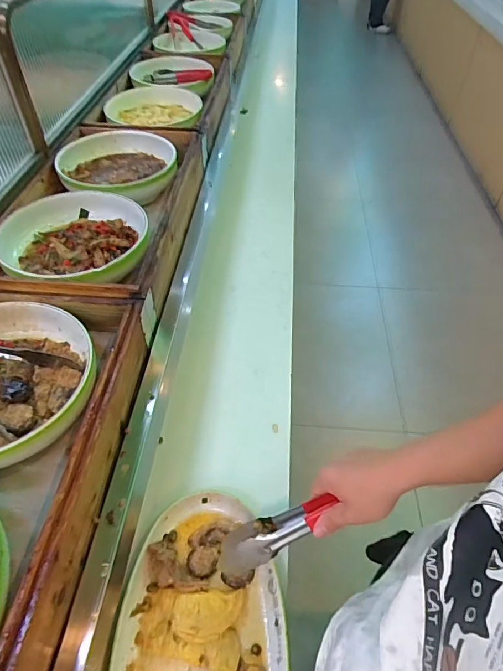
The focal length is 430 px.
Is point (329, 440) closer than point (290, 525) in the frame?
No

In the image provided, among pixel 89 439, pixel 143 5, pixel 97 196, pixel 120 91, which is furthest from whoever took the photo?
pixel 143 5

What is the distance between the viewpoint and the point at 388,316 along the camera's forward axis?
188.8 centimetres

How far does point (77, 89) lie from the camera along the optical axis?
1362mm

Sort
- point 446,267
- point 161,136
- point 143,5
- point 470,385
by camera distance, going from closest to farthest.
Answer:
point 161,136, point 143,5, point 470,385, point 446,267

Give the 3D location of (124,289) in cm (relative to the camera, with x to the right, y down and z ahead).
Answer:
(-18.1, -6.5, 61.4)

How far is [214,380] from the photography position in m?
0.840

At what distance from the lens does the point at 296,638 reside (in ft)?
3.366

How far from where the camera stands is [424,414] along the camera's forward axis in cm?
160.6

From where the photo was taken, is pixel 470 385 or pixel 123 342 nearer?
pixel 123 342

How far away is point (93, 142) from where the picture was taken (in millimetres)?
929

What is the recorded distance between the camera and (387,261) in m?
2.085

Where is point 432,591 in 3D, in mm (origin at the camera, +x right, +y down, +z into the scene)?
(125, 176, 291)

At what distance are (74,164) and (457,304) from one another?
1665 millimetres

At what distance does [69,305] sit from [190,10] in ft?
5.154

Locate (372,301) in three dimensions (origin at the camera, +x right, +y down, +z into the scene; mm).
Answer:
(548, -153, 1929)

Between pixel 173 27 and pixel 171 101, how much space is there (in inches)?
21.88

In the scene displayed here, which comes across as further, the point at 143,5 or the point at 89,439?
the point at 143,5

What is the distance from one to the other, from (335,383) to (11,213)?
49.65 inches

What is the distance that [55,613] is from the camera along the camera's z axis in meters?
0.391

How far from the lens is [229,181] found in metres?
1.141

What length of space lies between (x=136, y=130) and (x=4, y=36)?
0.279 meters

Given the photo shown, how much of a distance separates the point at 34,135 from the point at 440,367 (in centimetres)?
156.7
